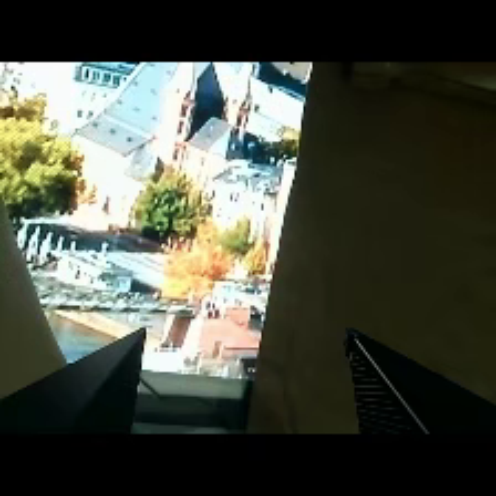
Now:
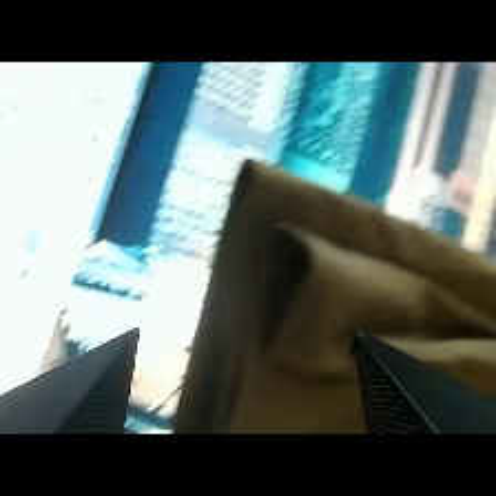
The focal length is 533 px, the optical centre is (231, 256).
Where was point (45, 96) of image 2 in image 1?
out of view
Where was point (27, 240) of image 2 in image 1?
out of view
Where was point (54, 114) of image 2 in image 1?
out of view
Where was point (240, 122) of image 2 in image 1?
out of view
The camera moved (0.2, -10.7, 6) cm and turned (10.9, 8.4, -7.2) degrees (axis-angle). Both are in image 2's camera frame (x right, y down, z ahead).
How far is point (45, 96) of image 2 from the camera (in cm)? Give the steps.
Same point in image 1: out of view, so can't triangulate
Depth ≈ 23.8 cm
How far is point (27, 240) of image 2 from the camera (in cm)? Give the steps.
Same point in image 1: out of view, so can't triangulate
Depth ≈ 23.6 cm
